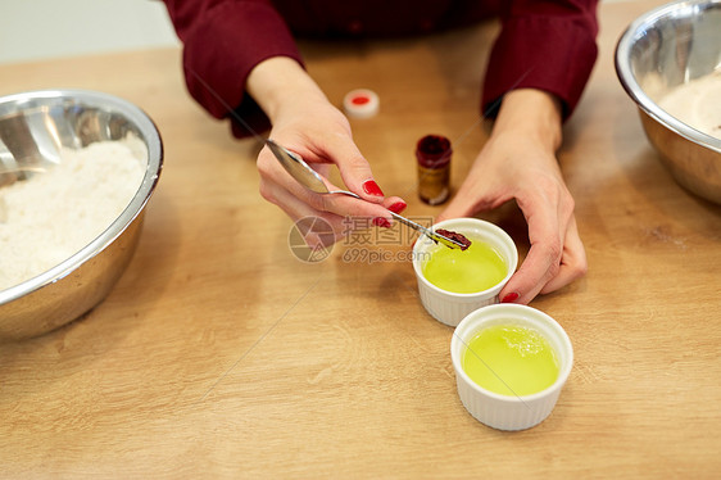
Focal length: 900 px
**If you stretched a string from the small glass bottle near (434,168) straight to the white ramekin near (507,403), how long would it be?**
They're about 237 millimetres apart.

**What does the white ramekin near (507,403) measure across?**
Just about 87 millimetres.

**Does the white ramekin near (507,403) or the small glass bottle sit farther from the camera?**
The small glass bottle is deeper.

